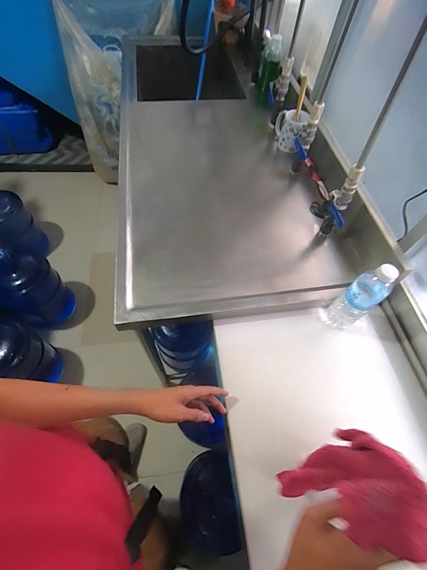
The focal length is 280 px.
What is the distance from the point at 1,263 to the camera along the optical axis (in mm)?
1185

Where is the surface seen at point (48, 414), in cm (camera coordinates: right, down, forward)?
(-23.7, 18.6, 39.6)

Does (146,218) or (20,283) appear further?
(20,283)

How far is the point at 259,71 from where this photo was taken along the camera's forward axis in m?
1.09

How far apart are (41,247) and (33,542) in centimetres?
173.9

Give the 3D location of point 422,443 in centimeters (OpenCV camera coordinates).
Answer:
(41.0, 31.0, 54.1)

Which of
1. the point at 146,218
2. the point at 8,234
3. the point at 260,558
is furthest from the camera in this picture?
the point at 8,234

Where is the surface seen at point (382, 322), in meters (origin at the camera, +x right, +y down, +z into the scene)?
(0.416, 0.094, 0.681)

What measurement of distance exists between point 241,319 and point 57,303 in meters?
1.27

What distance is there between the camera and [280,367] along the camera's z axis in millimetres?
622

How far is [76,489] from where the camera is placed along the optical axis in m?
0.33

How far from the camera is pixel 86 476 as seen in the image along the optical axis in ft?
1.16

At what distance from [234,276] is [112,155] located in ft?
5.11

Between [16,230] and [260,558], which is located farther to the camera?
[16,230]

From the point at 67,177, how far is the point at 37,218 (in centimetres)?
43.5

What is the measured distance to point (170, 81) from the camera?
55.31 inches

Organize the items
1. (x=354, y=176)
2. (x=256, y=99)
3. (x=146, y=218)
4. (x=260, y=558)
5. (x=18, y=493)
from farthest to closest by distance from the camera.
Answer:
(x=256, y=99) → (x=146, y=218) → (x=354, y=176) → (x=260, y=558) → (x=18, y=493)

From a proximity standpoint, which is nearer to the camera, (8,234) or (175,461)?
(175,461)

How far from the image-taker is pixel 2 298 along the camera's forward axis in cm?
115.6

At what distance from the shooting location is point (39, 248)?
1677mm

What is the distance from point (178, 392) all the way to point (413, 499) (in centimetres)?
33.5

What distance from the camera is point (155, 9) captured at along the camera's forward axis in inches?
58.12

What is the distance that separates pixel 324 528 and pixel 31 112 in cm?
255.7
